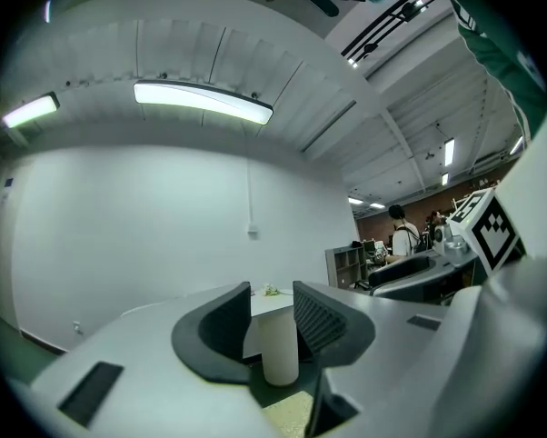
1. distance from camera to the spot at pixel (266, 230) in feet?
The picture puts the spot at pixel (266, 230) at a depth of 4.4 feet.
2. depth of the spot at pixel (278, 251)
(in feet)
The spot at pixel (278, 251) sits 4.4 feet from the camera.
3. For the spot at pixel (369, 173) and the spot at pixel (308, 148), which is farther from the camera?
Between the spot at pixel (369, 173) and the spot at pixel (308, 148), the more distant from the lens is the spot at pixel (369, 173).
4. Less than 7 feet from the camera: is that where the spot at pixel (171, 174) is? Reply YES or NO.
YES
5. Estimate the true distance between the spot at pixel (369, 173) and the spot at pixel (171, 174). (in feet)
The distance of the spot at pixel (369, 173) from the spot at pixel (171, 174) is about 11.9 feet.
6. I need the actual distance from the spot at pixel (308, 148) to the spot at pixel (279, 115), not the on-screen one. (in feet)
The straight-line distance between the spot at pixel (308, 148) and the spot at pixel (279, 115) is 2.2 feet.
